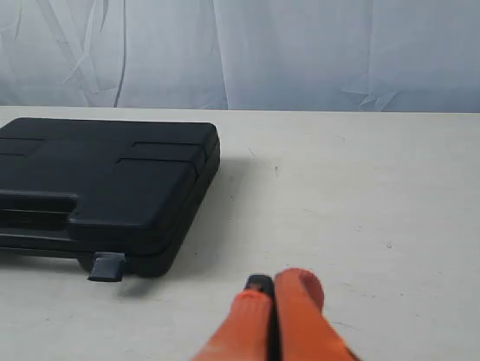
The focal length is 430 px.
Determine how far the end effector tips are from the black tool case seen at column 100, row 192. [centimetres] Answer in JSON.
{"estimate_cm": 33.0}
